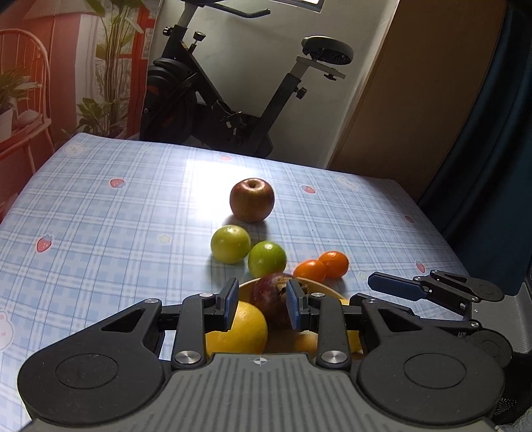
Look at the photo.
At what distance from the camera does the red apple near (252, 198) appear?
330 millimetres

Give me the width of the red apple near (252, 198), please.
62 millimetres

